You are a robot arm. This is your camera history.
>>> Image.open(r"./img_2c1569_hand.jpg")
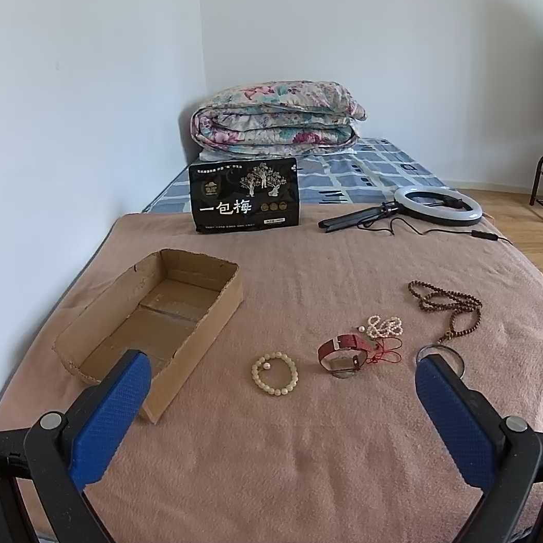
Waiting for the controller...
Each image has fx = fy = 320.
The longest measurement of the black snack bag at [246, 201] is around 23.6 centimetres.
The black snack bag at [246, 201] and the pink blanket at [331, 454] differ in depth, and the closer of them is the pink blanket.
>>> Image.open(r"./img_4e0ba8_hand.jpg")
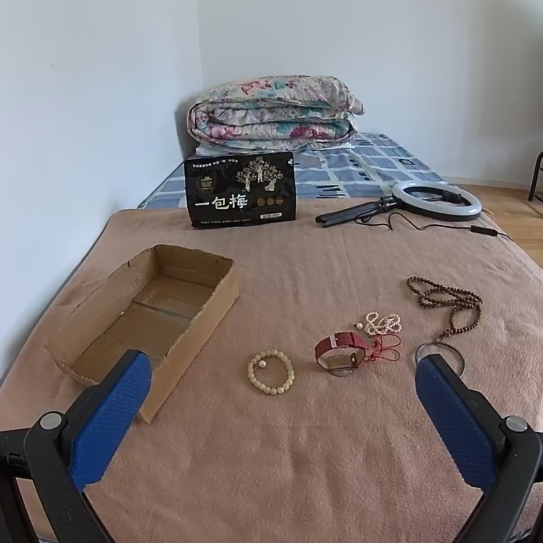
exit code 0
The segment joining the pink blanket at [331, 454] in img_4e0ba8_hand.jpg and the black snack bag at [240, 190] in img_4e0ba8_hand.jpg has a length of 53.2 centimetres.
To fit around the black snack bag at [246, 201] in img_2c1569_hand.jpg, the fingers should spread 15.5 centimetres.
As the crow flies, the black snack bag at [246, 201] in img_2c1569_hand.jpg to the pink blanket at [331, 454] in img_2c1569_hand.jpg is 52.8 centimetres.
